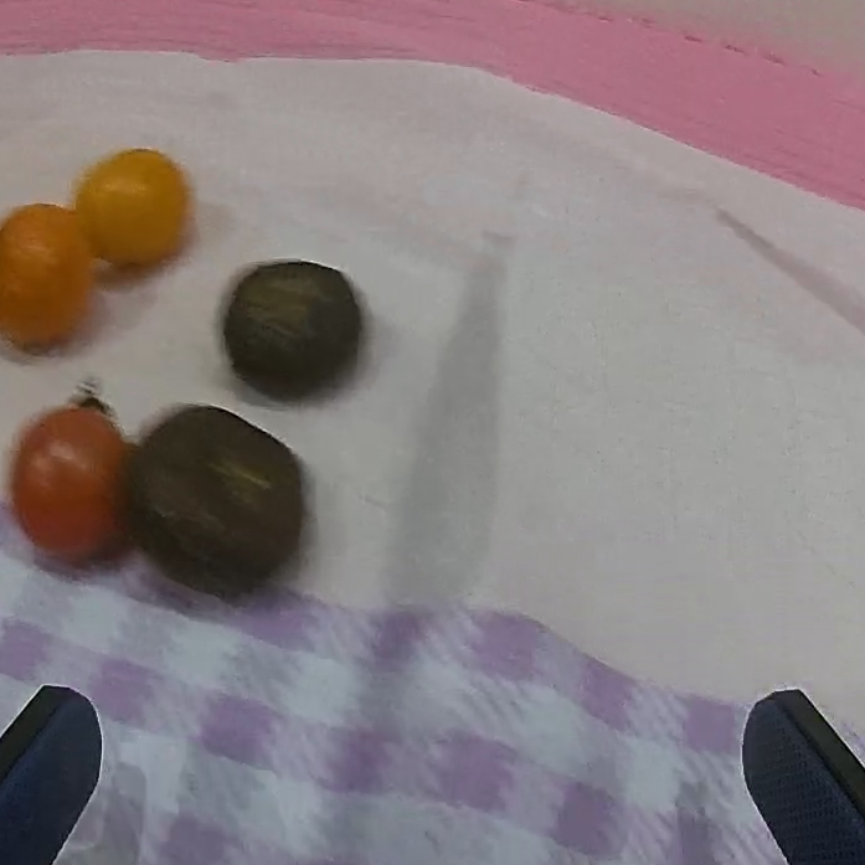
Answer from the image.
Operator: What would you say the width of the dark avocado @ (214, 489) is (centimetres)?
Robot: 3.8
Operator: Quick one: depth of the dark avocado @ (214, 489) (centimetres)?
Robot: 14.1
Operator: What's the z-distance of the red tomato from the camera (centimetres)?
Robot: 14.1
